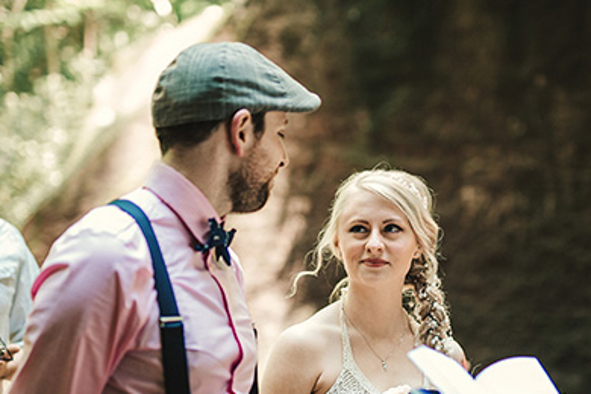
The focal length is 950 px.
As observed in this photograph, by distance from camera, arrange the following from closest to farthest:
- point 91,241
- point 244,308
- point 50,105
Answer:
point 91,241, point 244,308, point 50,105

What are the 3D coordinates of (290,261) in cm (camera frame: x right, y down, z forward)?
(-5, 62, 907)

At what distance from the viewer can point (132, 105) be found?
10.1 meters

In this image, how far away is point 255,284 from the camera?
9048 mm

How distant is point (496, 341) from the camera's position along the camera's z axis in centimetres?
873

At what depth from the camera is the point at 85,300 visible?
1.92m

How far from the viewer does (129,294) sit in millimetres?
1952

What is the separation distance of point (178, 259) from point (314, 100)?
20.8 inches

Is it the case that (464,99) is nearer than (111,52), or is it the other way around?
(464,99)

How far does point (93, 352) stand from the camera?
193 centimetres

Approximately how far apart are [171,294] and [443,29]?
7736 mm

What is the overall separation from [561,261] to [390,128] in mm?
2097

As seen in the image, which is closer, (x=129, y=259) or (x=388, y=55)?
(x=129, y=259)

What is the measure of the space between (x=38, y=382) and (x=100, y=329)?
17 cm

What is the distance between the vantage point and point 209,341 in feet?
6.74

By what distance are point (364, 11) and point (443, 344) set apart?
22.6ft

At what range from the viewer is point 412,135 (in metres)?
9.22

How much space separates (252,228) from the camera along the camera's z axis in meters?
9.17

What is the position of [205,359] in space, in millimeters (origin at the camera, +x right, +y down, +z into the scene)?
(-193, 350, 2032)

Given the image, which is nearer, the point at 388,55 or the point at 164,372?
the point at 164,372

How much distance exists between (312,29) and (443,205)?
220cm

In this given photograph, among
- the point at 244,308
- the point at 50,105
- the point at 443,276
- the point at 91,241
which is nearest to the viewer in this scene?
the point at 91,241

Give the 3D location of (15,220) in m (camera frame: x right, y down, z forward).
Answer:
(-3.56, 0.31, 12.36)
